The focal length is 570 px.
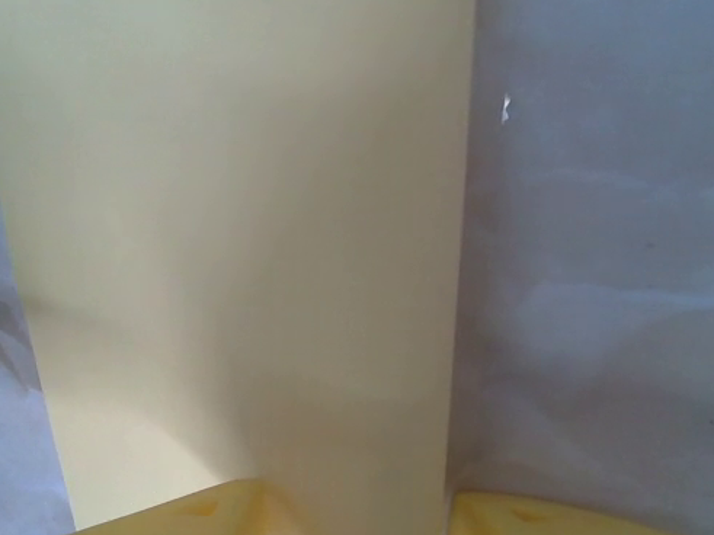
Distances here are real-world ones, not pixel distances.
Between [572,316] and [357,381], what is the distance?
0.106 ft

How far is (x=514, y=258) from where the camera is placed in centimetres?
7.0

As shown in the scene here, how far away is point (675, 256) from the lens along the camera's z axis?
63mm

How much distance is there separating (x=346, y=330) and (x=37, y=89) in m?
0.062

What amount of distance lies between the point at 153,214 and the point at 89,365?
0.123 feet

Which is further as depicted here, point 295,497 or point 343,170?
point 295,497

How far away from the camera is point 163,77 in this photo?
8.1cm

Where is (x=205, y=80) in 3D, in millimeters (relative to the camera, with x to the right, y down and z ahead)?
(-21, -25, 79)

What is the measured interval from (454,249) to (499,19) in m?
0.027

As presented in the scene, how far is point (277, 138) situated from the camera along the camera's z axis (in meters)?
0.078

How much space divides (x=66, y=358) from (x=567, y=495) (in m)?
0.093

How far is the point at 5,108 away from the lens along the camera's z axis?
95 millimetres

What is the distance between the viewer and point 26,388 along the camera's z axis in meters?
0.119

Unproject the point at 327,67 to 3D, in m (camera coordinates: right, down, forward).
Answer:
(-0.004, -0.025, 0.072)

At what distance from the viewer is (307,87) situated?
0.242 feet

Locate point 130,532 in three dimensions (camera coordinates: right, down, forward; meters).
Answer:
(-0.028, 0.033, 0.070)

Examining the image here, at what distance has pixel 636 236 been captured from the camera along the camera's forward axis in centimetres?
6.4

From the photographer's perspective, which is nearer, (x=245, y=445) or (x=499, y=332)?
(x=499, y=332)

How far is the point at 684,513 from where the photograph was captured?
0.072m

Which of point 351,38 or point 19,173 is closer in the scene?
point 351,38
